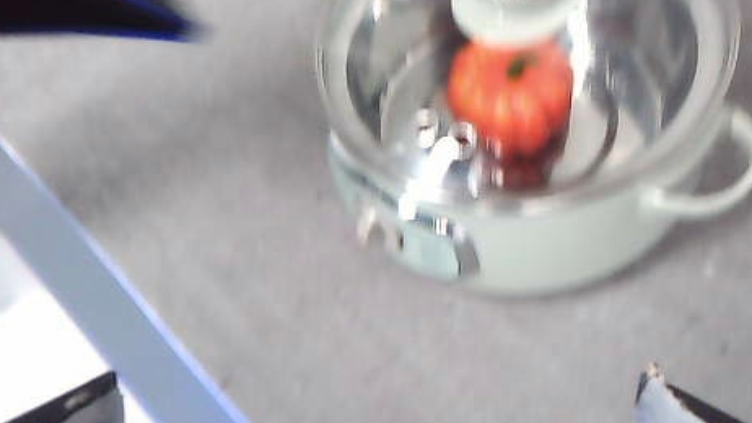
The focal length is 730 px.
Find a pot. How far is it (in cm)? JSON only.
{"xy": [550, 235], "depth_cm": 40.1}
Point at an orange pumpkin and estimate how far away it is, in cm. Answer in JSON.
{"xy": [510, 93], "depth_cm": 44.2}
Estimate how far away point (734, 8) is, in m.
0.402
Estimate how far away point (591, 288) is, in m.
0.496
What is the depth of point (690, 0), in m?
0.428
